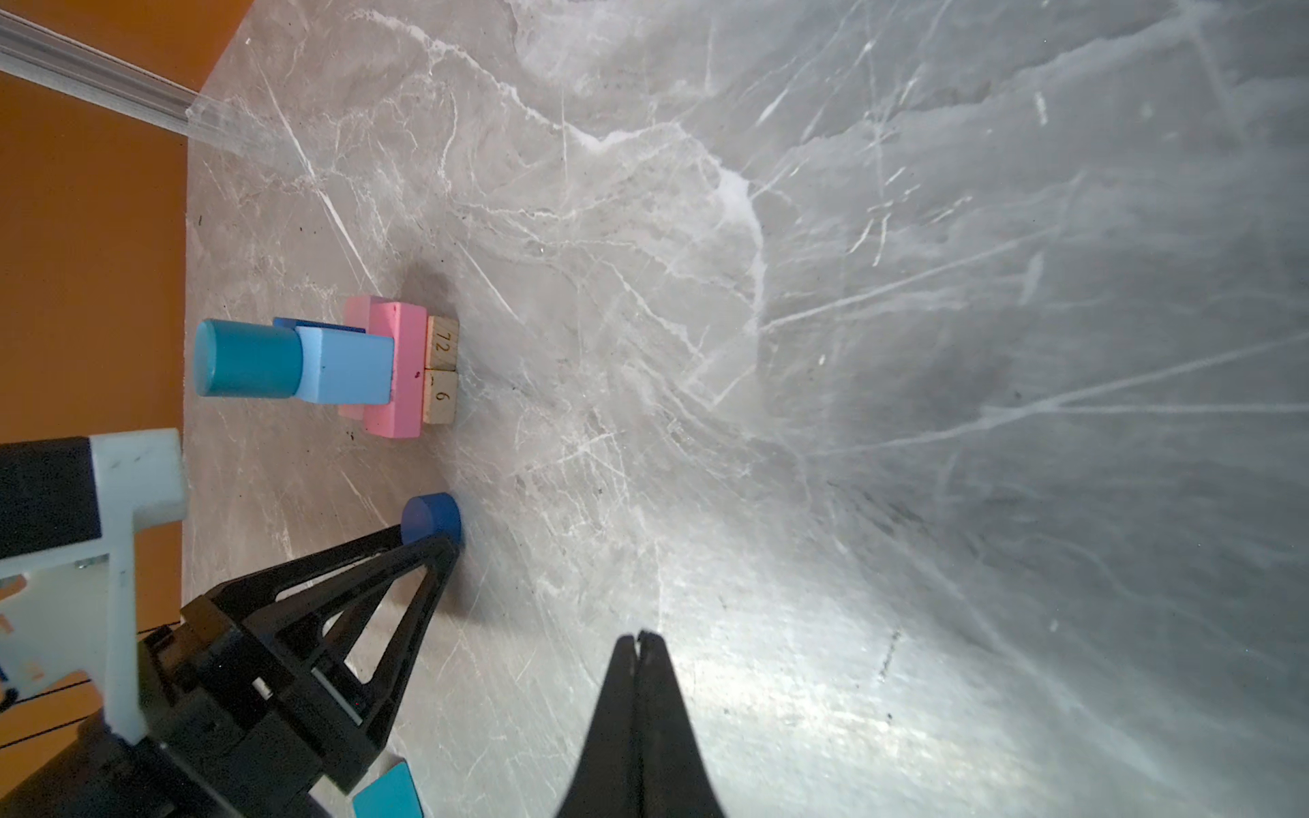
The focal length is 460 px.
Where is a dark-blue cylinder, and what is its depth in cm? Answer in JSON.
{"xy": [430, 519], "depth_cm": 22.4}
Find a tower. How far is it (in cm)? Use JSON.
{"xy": [355, 365], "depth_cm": 20.2}
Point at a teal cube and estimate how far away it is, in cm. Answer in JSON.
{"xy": [387, 793], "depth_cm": 24.8}
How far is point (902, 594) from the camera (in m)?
0.121
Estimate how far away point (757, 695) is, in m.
0.142
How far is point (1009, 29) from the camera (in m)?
0.111
